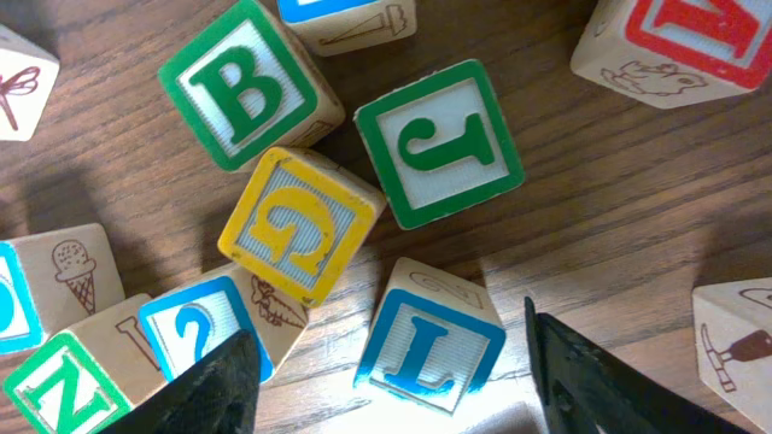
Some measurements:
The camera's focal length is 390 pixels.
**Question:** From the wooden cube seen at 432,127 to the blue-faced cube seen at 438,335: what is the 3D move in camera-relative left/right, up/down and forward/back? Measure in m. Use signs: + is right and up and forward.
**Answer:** +0.002, -0.048, +0.006

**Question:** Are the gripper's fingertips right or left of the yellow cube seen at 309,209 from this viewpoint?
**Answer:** right

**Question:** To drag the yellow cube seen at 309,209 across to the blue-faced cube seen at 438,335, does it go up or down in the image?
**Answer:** down

